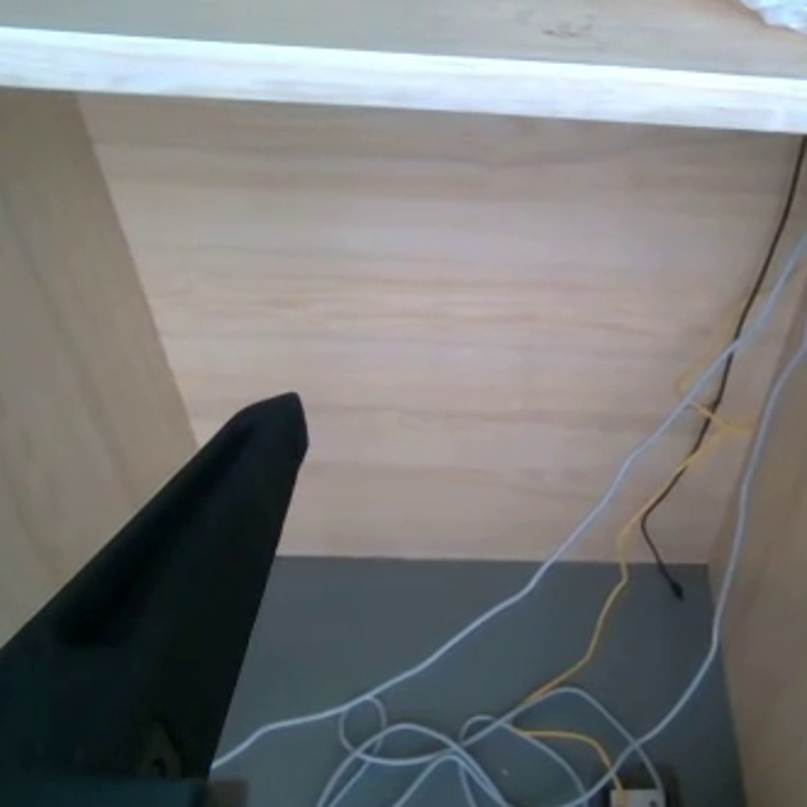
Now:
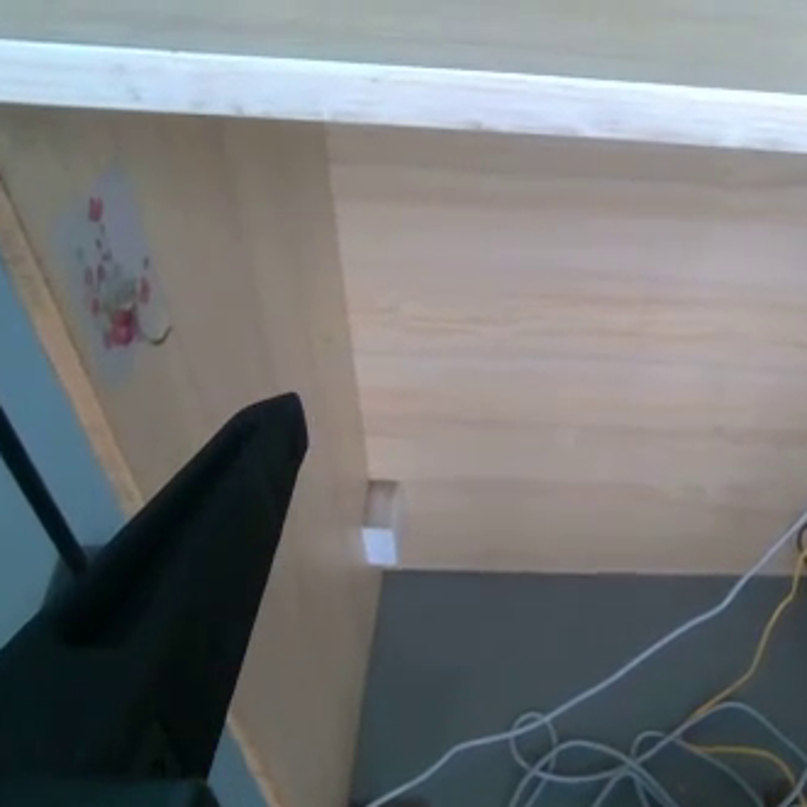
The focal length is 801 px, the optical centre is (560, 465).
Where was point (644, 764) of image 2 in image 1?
[469, 748]
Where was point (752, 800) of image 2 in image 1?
[573, 784]
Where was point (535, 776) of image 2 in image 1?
[357, 758]
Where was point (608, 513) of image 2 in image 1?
[448, 497]
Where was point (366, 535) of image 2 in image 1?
hidden
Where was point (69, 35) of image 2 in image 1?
out of view
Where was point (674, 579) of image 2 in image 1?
[527, 565]
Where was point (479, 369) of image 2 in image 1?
[284, 350]
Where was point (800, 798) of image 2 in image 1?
[614, 779]
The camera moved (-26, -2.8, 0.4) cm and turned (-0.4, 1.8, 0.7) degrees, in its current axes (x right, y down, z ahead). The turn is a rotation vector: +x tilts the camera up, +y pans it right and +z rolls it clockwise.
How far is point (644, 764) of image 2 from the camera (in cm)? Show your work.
In image 1: (469, 748)
Lens distortion: small
Corrected for the turn = (469, 748) rotated by (0.4, -1.8, -0.7) degrees = (447, 744)
Disparity in x = 447 - 644 = -197 px
Pixels from centre = 447 - 560 = -113 px
Depth = (focal length * move right - pixels from centre * move ahead) / disparity = (801 * (-26) - (-113) * 0.4) / (-197) = (-20826 - (-45.2)) / (-197) = -20780.8 / (-197) = 105.5 cm
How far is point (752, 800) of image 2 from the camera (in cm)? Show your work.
In image 1: (573, 784)
Lens distortion: small
Corrected for the turn = (573, 784) rotated by (0.4, -1.8, -0.7) degrees = (552, 777)
Disparity in x = 552 - 752 = -200 px
Pixels from centre = 552 - 560 = -8 px
Depth = (focal length * move right - pixels from centre * move ahead) / disparity = (801 * (-26) - (-8) * 0.4) / (-200) = (-20826 - (-3.2)) / (-200) = -20822.8 / (-200) = 104.1 cm
